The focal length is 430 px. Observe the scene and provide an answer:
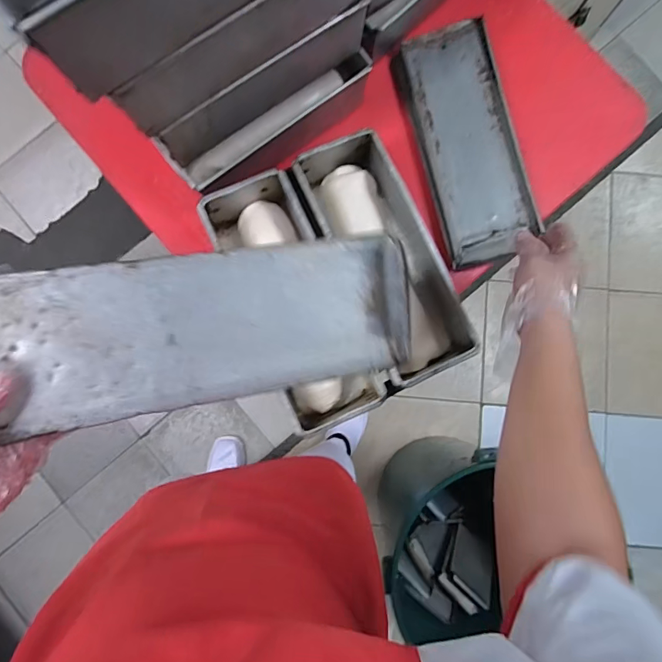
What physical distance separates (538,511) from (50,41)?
1.776ft

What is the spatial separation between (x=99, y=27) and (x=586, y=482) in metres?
0.542

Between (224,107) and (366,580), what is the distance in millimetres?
592

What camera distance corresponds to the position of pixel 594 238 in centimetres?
148.9

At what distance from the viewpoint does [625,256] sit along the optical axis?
58.45 inches

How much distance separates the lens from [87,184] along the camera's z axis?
141.2 cm

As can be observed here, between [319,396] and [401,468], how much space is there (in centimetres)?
73.7

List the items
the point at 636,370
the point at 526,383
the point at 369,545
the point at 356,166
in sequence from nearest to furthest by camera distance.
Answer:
1. the point at 526,383
2. the point at 369,545
3. the point at 356,166
4. the point at 636,370

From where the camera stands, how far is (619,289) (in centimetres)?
147.7

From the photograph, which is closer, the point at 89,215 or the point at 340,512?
the point at 340,512

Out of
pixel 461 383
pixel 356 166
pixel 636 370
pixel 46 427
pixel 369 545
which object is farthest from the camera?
pixel 636 370

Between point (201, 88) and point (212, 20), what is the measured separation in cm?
8.3

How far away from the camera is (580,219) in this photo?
1.493m

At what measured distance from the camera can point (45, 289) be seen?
0.350m

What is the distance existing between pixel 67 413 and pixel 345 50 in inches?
22.53

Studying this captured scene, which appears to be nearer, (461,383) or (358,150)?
(358,150)

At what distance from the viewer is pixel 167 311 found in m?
0.369

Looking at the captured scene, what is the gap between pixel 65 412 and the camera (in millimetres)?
357

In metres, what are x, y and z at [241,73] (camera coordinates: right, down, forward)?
(-0.102, -0.294, 0.491)

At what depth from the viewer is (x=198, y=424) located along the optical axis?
4.392ft

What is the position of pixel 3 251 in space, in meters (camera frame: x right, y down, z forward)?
(-1.040, -0.251, 1.367)

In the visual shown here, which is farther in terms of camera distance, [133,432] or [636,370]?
[636,370]

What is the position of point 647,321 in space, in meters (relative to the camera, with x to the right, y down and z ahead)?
(1.091, -0.034, 1.469)
